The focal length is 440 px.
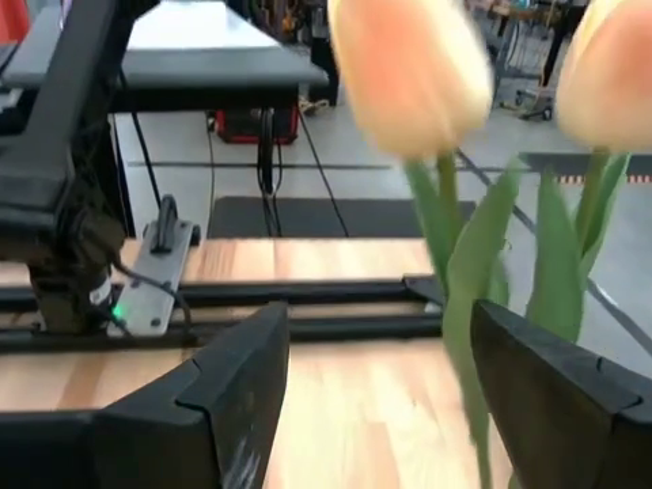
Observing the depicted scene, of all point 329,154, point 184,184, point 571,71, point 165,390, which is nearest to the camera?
point 165,390

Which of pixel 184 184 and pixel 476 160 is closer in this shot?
pixel 184 184

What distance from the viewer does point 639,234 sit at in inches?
94.32

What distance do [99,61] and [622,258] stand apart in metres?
2.510

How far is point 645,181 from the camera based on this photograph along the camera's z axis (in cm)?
300.9

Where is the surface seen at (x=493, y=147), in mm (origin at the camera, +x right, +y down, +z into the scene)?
(1298, -751, 3329)

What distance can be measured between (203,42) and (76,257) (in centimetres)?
57.7

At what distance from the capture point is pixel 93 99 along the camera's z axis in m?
0.352

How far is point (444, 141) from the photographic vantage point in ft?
0.313

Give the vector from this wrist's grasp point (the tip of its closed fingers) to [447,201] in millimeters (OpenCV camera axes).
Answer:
(17, -30, 2)

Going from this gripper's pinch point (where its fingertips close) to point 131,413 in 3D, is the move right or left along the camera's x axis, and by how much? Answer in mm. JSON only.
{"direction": "left", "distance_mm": 39}

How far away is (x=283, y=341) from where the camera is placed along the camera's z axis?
0.094 meters

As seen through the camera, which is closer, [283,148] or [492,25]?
[283,148]

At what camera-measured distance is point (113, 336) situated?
0.390 m

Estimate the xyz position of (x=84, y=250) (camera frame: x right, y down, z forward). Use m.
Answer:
(-0.186, 0.005, 0.341)

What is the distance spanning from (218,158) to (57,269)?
254.9 cm

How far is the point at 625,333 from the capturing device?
1719 millimetres

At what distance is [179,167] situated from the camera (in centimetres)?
264.7

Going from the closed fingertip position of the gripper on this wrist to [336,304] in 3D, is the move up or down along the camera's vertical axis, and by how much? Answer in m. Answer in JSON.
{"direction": "down", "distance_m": 0.044}

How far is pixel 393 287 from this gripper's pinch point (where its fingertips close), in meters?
0.370

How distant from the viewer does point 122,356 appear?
0.395 metres

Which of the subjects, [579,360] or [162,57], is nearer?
[579,360]

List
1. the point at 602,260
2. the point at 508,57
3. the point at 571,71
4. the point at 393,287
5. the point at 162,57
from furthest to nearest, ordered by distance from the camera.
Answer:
the point at 508,57, the point at 602,260, the point at 162,57, the point at 393,287, the point at 571,71

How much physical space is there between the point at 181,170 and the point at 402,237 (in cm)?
137.2

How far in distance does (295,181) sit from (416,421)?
2344 millimetres

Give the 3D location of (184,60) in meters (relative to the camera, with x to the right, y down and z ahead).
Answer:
(-0.223, -0.290, 0.692)

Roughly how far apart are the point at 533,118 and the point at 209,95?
404.0cm
